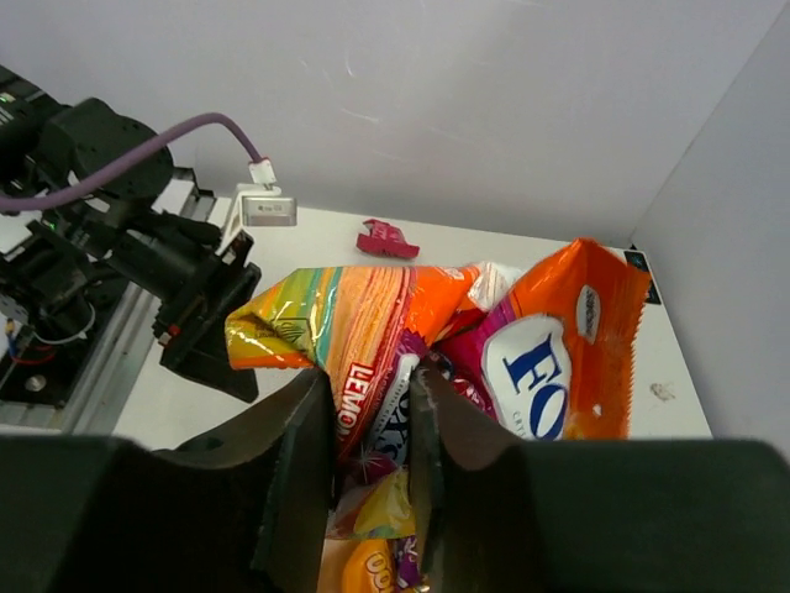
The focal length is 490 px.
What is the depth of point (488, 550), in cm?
4.6
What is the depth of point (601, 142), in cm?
70.0
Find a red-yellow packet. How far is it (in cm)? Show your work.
Location: (363, 321)
Opposite edges: (352, 267), (353, 450)
Size in the image = sqrt((353 - 352)^2 + (450 - 267)^2) = 183 px
Real size: about 5.1 cm
Distance = focal length * real size / size in the image = 490 * 5.1 / 183 = 13.7 cm
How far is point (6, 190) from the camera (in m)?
0.326
